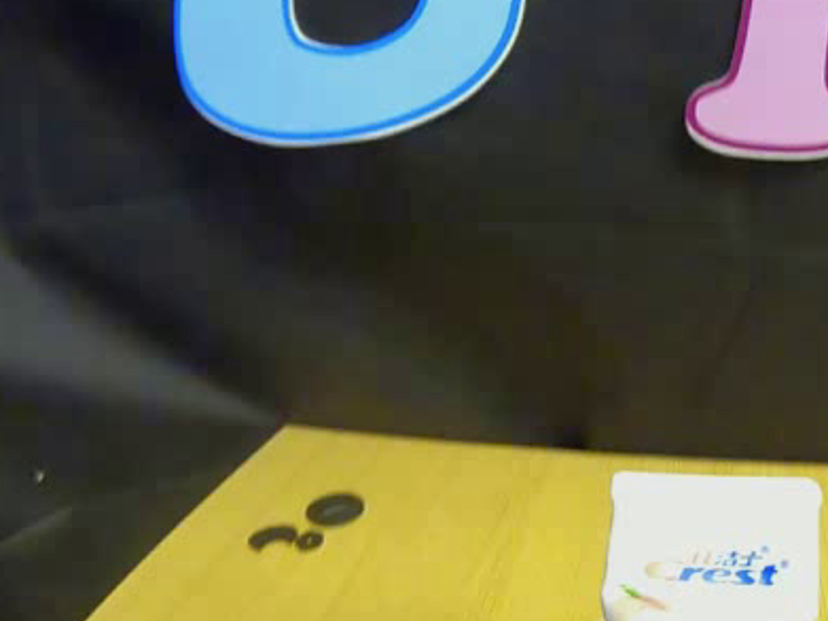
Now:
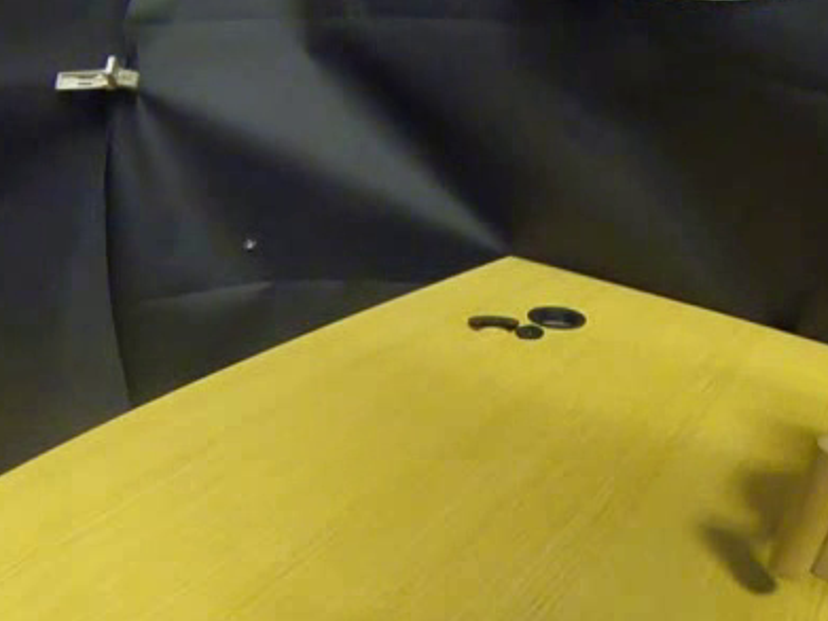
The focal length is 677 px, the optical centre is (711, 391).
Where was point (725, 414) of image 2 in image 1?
[515, 600]
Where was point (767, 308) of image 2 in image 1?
[552, 430]
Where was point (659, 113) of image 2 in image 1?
[364, 266]
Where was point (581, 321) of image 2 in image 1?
[360, 507]
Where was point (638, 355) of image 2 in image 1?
[419, 540]
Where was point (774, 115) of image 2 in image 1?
[480, 246]
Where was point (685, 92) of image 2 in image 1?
[381, 239]
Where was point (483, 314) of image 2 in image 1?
[265, 525]
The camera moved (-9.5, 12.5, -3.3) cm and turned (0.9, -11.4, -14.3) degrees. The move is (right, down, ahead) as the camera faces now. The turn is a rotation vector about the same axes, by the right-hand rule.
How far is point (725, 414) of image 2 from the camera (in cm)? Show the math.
Match in image 1: (515, 600)
Lens distortion: too large to triangulate
Depth ≈ 48.8 cm
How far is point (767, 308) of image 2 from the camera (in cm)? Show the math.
Match in image 1: (552, 430)
Lens distortion: too large to triangulate
Depth ≈ 64.9 cm
